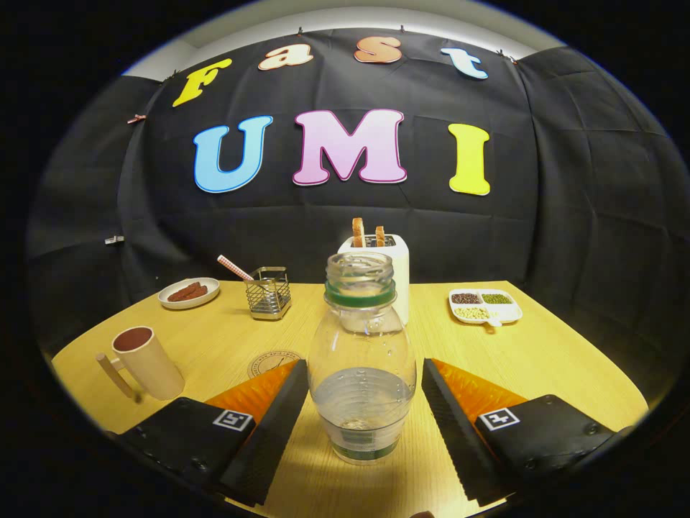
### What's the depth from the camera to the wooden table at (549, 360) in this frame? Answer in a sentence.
Relative to the camera, the wooden table at (549, 360) sits at a depth of 21.7 cm.

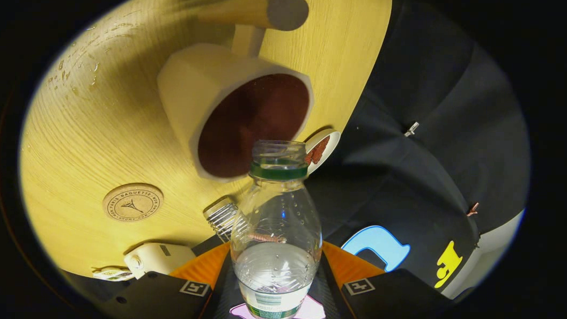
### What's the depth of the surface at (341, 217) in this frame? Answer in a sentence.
Relative to the camera, the surface at (341, 217) sits at a depth of 58.7 cm.

